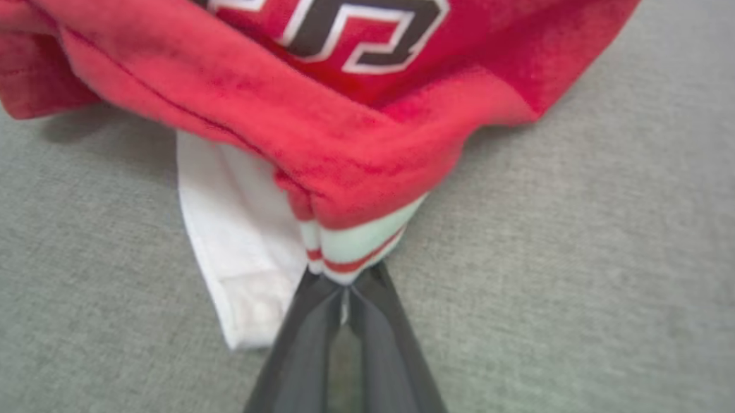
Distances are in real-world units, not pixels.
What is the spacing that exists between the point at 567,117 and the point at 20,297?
0.190m

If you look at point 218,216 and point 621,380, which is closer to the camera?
point 621,380

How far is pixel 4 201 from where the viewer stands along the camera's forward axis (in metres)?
0.111

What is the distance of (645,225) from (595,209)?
0.046ft

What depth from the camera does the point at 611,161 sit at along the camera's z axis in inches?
4.63

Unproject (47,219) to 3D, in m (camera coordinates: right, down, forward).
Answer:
(-0.107, 0.004, 0.106)

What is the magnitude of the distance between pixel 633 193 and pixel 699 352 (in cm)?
4.8

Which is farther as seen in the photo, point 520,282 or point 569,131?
point 569,131

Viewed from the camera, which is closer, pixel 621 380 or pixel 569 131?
pixel 621 380

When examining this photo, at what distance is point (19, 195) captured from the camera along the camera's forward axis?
11.2cm

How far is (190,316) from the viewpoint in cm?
8.8

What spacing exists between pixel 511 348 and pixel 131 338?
0.318 feet

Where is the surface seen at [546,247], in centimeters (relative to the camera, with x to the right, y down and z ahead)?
(5.0, 1.2, 9.9)

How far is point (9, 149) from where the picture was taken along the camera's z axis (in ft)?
0.416

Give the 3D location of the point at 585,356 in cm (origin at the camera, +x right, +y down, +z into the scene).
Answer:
(5.2, 3.6, 8.2)

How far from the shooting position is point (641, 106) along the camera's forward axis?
0.136 meters

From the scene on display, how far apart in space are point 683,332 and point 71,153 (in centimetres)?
20.2

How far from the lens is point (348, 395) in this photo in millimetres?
79

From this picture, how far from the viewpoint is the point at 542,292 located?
9.2 centimetres

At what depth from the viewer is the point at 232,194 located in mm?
106

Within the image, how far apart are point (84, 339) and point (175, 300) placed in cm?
2.6
